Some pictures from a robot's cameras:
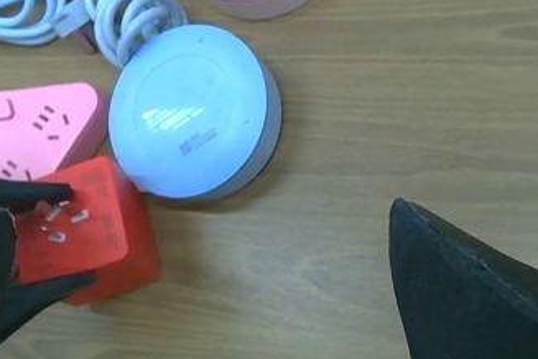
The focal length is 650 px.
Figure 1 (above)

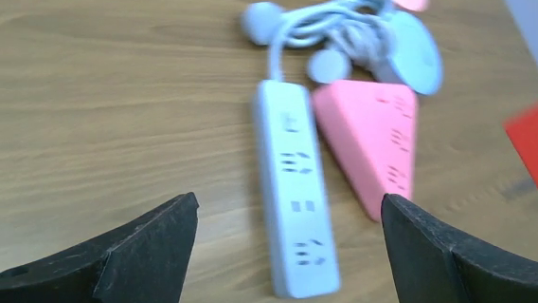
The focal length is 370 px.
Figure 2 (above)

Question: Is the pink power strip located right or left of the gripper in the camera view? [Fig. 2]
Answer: Right.

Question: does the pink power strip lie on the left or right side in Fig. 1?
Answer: Left.

